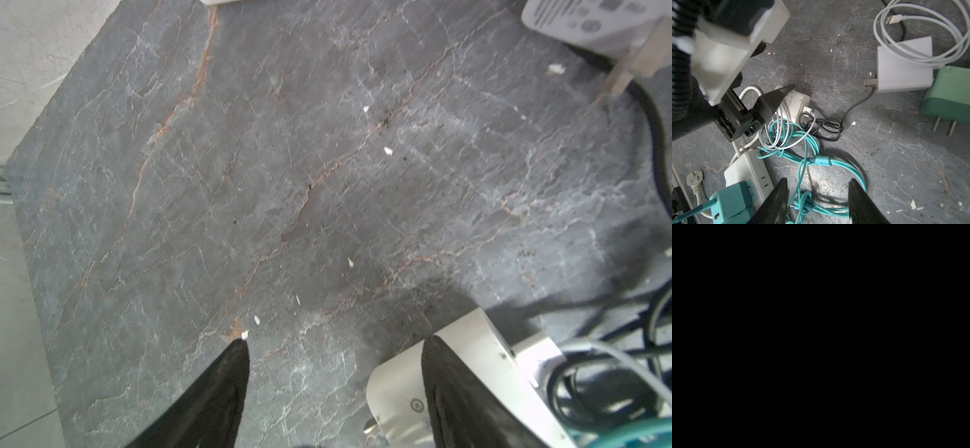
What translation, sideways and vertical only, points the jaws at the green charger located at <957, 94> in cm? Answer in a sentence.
In the wrist camera view, aligning the jaws with the green charger located at <957, 94> takes a move of 13 cm right and 5 cm up.
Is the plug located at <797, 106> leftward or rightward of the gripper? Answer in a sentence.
Horizontally, the plug located at <797, 106> is offset from the gripper to the left.
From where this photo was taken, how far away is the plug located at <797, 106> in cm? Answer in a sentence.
The z-distance from the camera to the plug located at <797, 106> is 20 cm.
